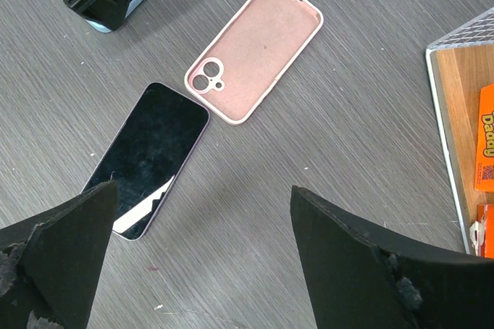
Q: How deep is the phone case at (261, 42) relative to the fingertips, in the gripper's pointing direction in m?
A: 0.213 metres
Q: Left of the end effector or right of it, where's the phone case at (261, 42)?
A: Right
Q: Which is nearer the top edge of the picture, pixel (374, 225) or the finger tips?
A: The finger tips
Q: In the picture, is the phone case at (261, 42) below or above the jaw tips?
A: Above
